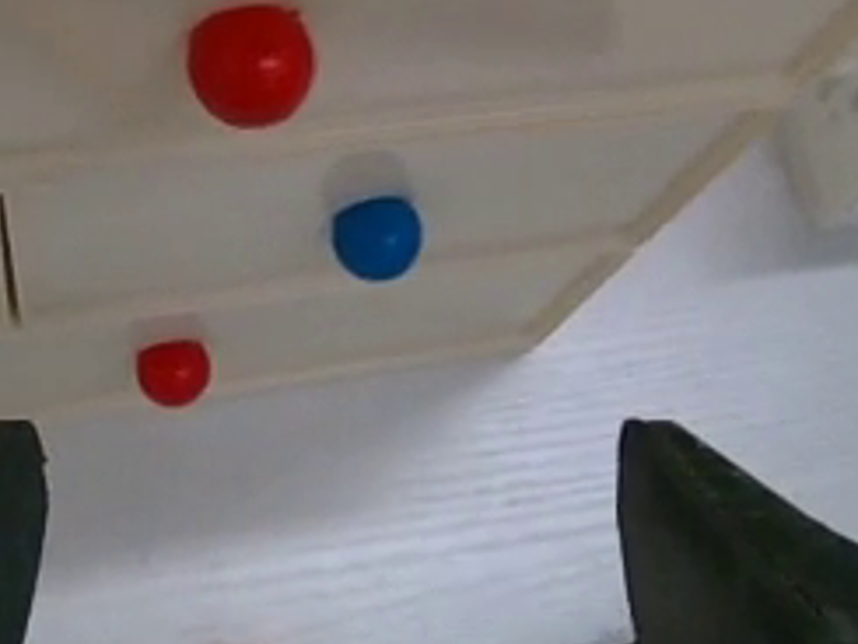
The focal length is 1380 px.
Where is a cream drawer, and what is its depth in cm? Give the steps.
Position in the image: (173, 225)
Edge pixels: (16, 250), (703, 157)
Span in the image = √((703 - 16)² + (250 - 157)²) = 693 px
Real span ≈ 14.2 cm
Depth = focal length × real span / span in the image = 1380 × 14.2 / 693 = 28.3 cm
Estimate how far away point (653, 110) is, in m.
0.258
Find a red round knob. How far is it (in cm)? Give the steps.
Position in the image: (250, 61)
Edge pixels: (190, 64), (313, 64)
Span in the image = 313 - 190 = 123 px
Real span ≈ 1.8 cm
Depth = focal length × real span / span in the image = 1380 × 1.8 / 123 = 20.2 cm
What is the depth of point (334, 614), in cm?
37.5
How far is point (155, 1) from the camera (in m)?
0.188
